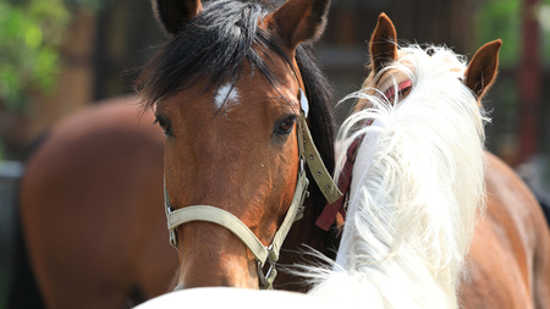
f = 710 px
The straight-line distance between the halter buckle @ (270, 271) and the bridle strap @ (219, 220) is 6.7 in.
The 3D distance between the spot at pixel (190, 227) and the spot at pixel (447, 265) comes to 16.3 in.
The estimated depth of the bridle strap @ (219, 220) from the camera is 43.9 in.
